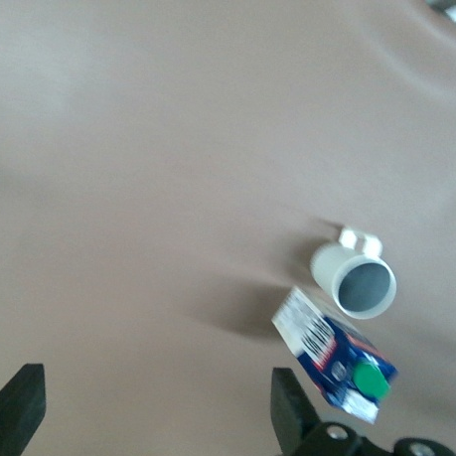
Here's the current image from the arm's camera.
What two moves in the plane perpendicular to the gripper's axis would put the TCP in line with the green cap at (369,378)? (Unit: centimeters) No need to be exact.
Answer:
Right by 21 centimeters, down by 10 centimeters.
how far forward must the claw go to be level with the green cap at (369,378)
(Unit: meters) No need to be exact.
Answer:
0.24 meters.
